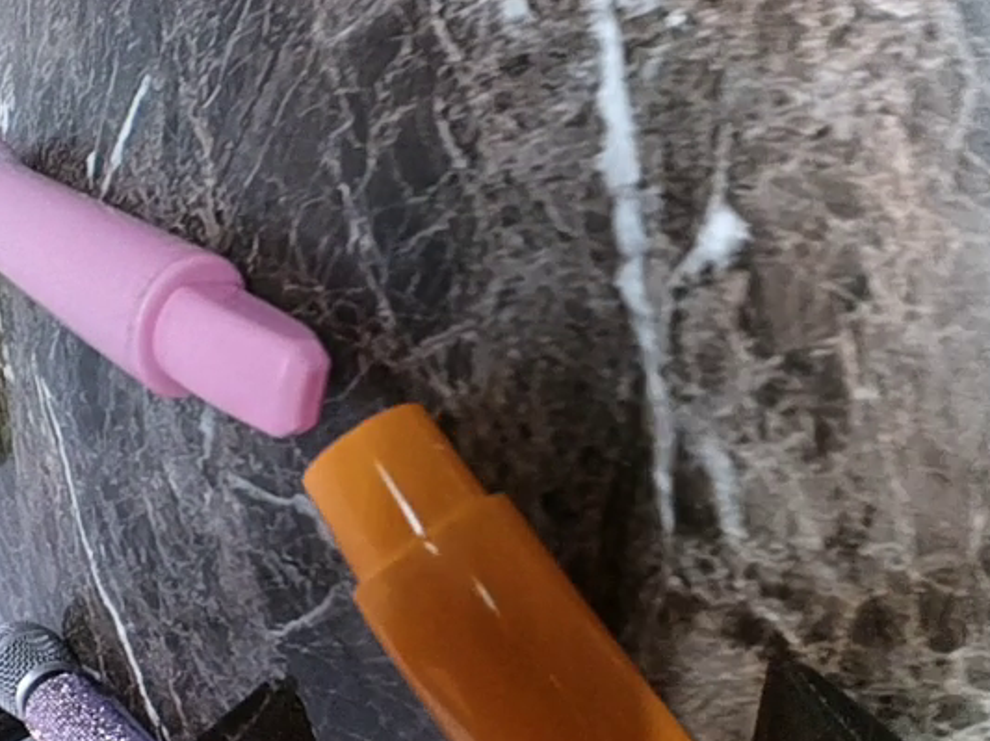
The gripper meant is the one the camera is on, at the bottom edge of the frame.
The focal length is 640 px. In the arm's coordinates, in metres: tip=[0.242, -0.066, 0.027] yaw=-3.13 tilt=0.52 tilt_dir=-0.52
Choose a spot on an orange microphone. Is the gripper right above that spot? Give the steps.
Orange microphone: pixel (487, 636)
Going straight down, the gripper lands at: (542, 716)
Gap right in the image ~ -0.005 m
Gap up in the image ~ 0.019 m
Image right, in the arm's axes = (cos(yaw), sin(yaw)) = (cos(-3.13), sin(-3.13)) = (-1.000, -0.012)
Image up, in the arm's axes = (-sin(yaw), cos(yaw)) = (0.012, -1.000)
Move = gap right * image right + gap up * image up = -0.005 * (-1.000, -0.012) + 0.019 * (0.012, -1.000) = (0.005, -0.019) m
Goal = tip + move = (0.242, -0.066) + (0.005, -0.019) = (0.247, -0.085) m
Distance to move = sqrt(0.005**2 + (-0.019)**2) = 0.01965 m
Lined up (within 0.02 m)? 0.01965 < 0.02, so yes
